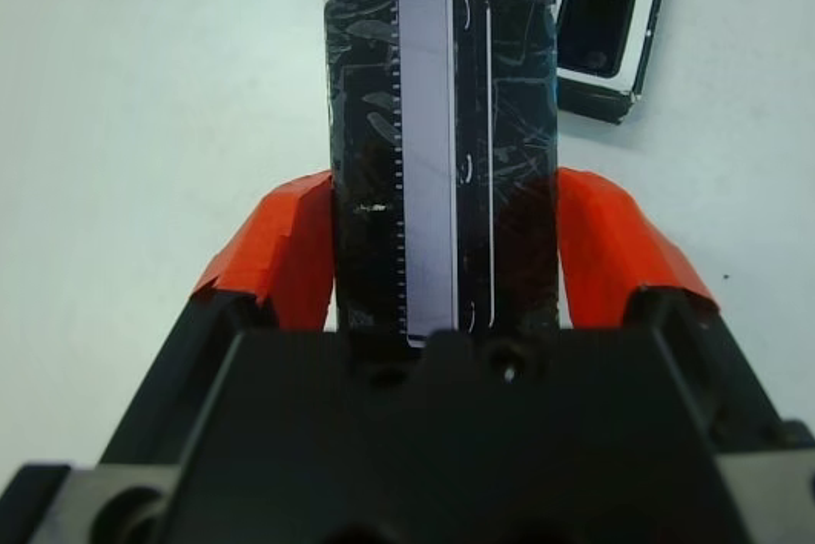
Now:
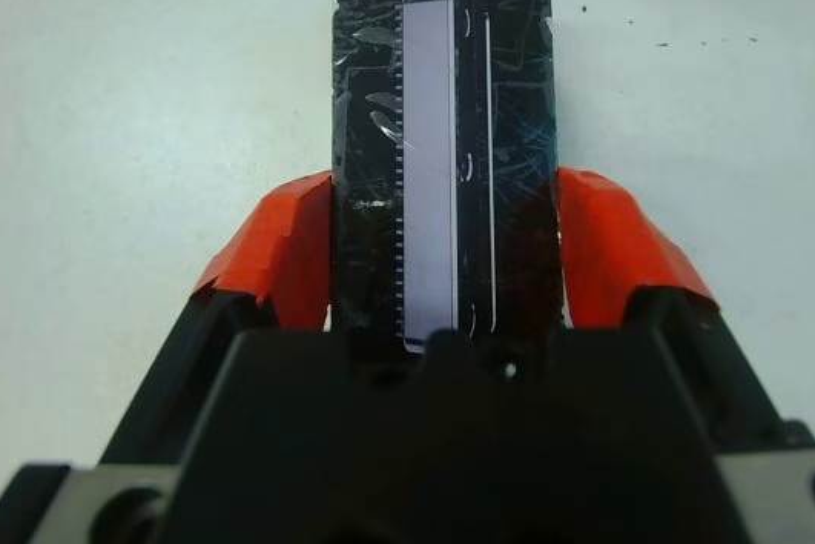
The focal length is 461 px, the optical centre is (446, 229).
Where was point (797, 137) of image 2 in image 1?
out of view
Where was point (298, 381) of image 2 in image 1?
on the gripper
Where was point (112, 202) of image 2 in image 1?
out of view
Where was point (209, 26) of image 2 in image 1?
out of view
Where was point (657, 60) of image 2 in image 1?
out of view
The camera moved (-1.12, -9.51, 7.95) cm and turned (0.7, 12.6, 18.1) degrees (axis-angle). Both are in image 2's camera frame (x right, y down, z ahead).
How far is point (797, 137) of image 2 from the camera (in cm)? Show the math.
In image 1: out of view, so can't triangulate
Depth ≈ 15.7 cm
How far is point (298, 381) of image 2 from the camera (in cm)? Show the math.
In image 1: it moves with the camera, so can't triangulate
Depth ≈ 5.4 cm
